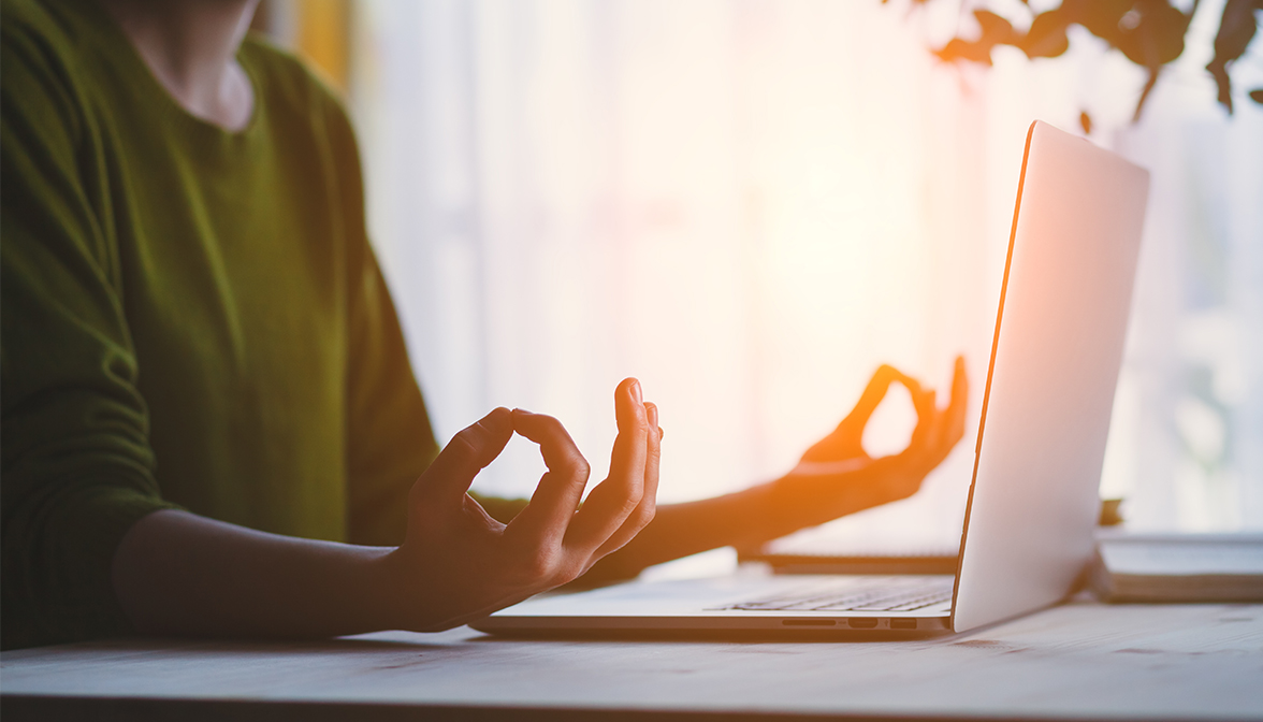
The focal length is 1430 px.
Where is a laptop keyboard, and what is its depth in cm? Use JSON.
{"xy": [860, 594], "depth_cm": 69.9}
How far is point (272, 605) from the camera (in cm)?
58.5
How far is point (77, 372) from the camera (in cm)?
67.1
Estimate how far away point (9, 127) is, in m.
0.759
